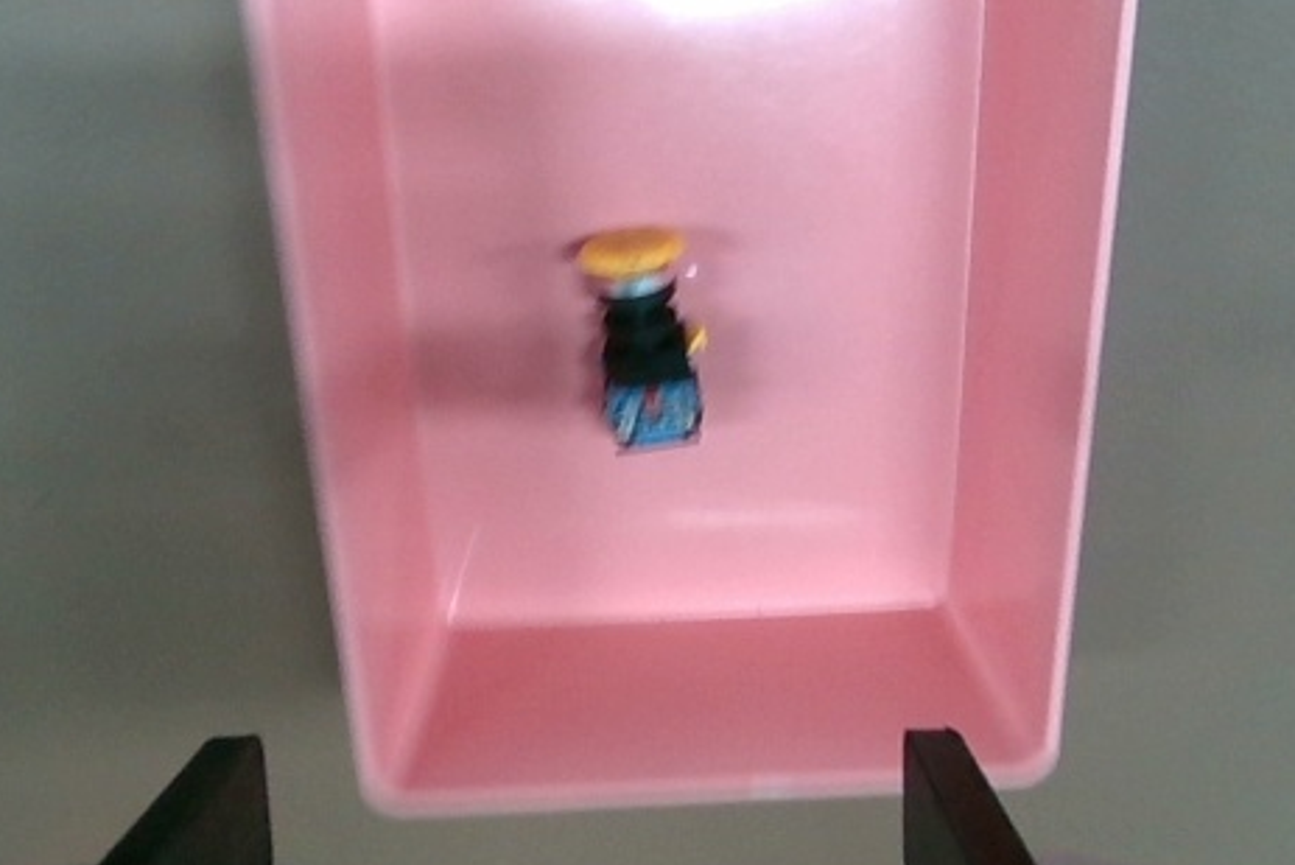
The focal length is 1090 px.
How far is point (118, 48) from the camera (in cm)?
38.3
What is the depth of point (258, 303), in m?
0.415
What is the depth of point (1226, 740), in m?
0.492
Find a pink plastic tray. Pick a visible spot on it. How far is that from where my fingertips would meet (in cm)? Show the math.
Where the fingertips would meet: pixel (587, 751), depth ≈ 16.4 cm
Pink plastic tray: pixel (804, 18), depth ≈ 38.5 cm
Ahead = object depth - fingertip depth = 38.5 - 16.4 = 22.1 cm
Right of the fingertips ≈ 6.3 cm
Down from the fingertips ≈ -18.0 cm
Distance = sqrt(ahead^2 + right^2 + down^2) = sqrt(22.1^2 + 6.3^2 + (-18.0)^2) = 29.2 cm
